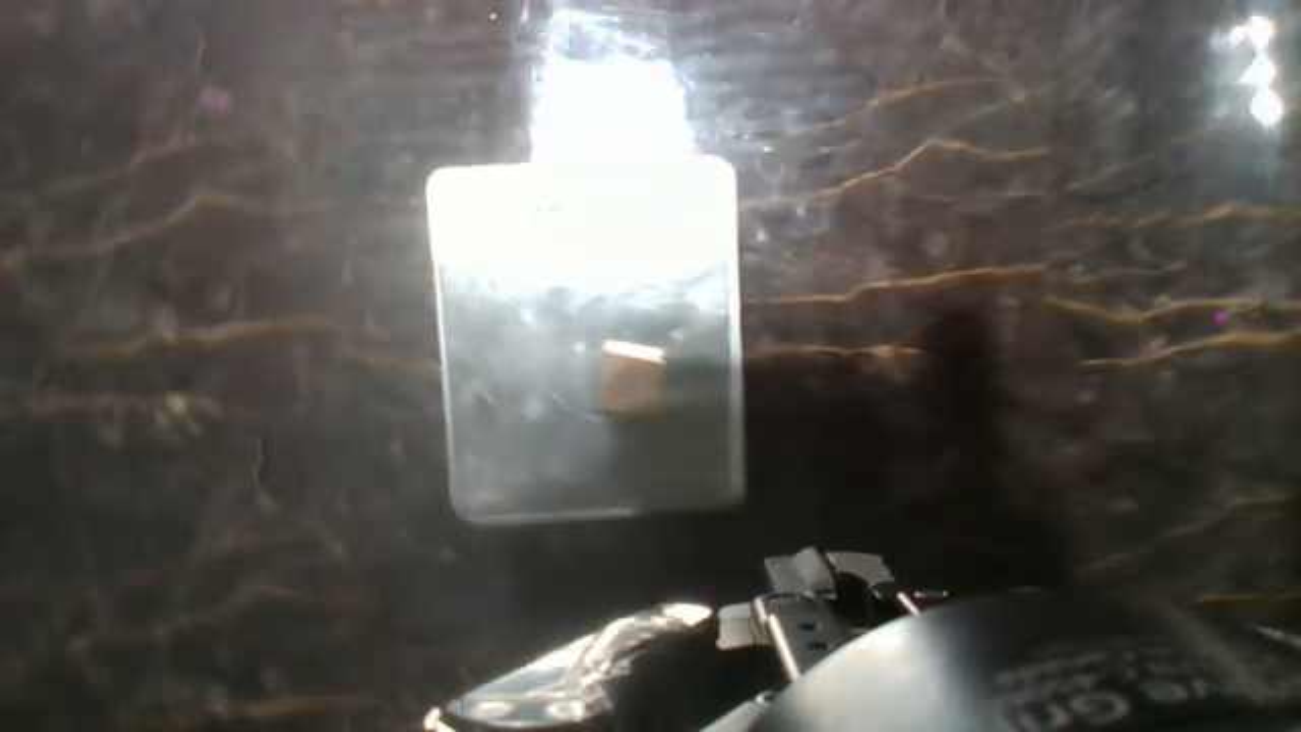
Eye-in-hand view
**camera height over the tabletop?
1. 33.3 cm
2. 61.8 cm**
1. 33.3 cm

